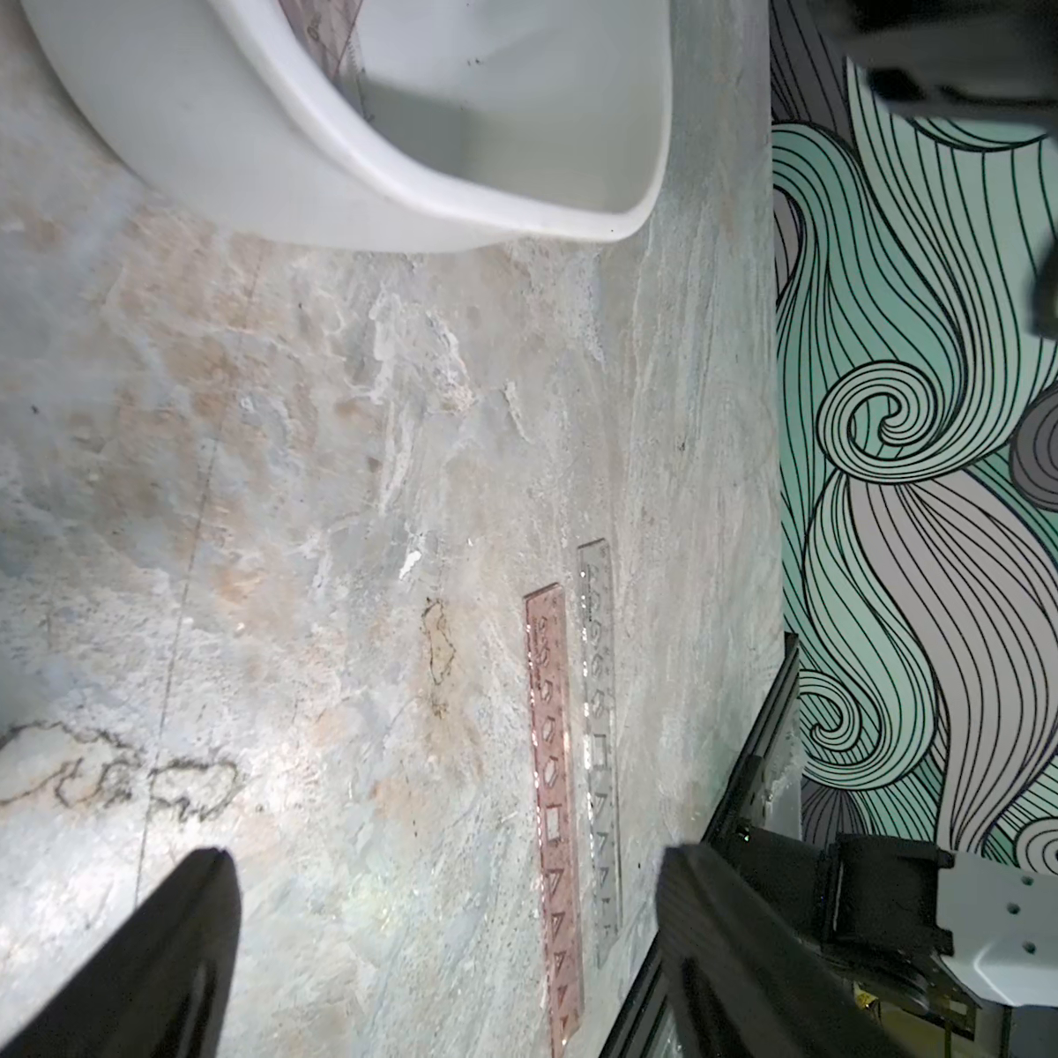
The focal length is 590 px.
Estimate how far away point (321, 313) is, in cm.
16.3
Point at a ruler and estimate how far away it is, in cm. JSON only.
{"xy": [592, 556], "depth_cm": 28.9}
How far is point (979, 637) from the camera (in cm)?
60.4
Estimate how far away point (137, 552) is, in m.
0.129
